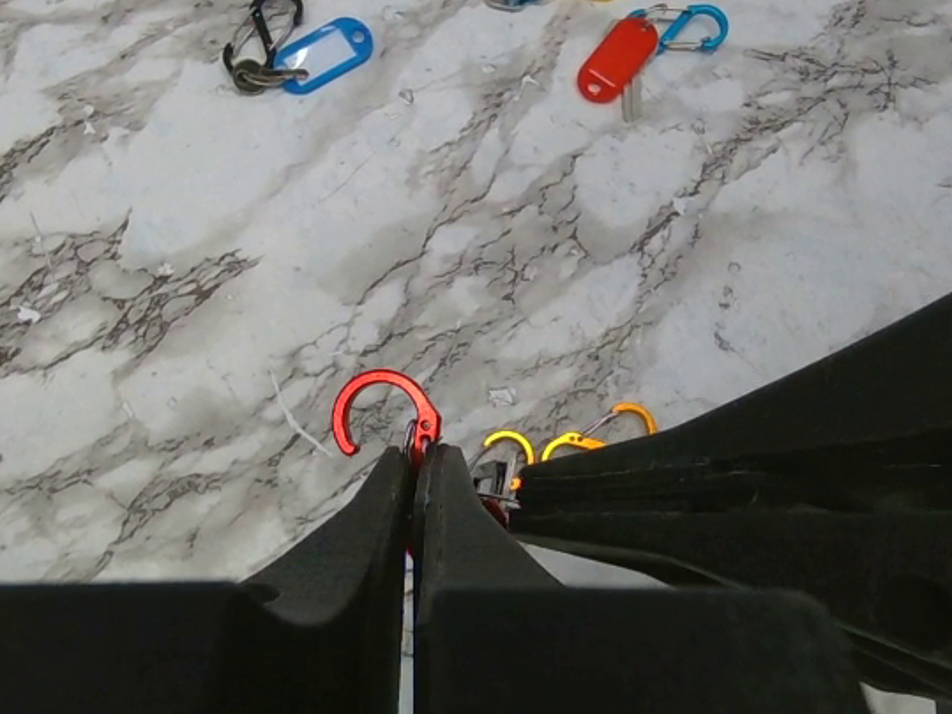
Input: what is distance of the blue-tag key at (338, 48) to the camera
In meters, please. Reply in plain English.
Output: The camera is separated from the blue-tag key at (338, 48) by 0.312 meters.
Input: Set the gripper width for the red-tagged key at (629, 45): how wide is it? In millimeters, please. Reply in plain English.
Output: A gripper closing on the red-tagged key at (629, 45) needs an opening of about 22 millimeters.
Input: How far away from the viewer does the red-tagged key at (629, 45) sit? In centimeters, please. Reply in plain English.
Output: Relative to the camera, the red-tagged key at (629, 45) sits at a depth of 32.2 centimeters.
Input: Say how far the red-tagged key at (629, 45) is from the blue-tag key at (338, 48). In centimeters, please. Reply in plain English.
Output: The 3D distance between the red-tagged key at (629, 45) and the blue-tag key at (338, 48) comes to 13.5 centimeters.
